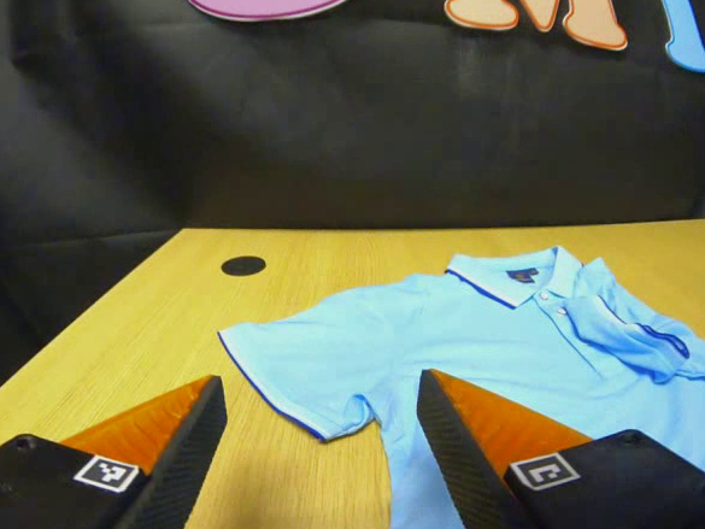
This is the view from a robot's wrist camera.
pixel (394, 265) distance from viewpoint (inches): 17.8
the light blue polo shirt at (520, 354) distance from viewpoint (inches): 10.9
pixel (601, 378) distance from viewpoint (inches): 9.3
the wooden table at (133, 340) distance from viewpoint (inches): 11.6
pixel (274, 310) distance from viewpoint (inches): 14.1
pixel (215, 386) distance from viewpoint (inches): 5.3
